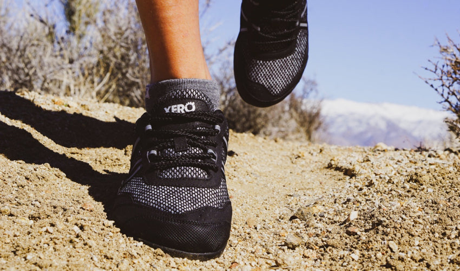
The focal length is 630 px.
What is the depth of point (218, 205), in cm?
58.8
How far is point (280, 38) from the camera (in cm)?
68.4
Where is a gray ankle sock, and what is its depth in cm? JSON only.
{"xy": [181, 86], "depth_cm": 61.4}
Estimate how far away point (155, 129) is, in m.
0.616
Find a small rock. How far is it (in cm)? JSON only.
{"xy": [308, 212], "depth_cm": 65.7}
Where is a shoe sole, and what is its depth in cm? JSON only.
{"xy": [185, 253], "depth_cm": 56.0}
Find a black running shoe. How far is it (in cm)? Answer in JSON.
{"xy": [179, 179], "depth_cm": 59.0}
